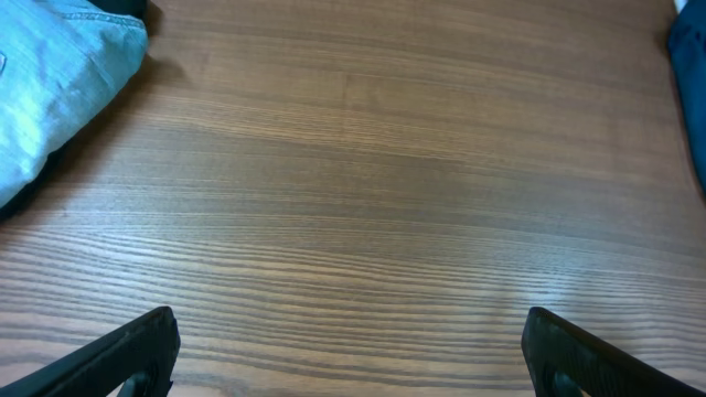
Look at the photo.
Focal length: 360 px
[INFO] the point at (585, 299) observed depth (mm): 396
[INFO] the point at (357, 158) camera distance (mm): 403
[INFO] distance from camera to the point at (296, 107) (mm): 410
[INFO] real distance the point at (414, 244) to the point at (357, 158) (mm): 113
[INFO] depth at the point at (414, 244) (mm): 382
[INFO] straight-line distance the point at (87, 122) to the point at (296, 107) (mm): 213
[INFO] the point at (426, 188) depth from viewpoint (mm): 406
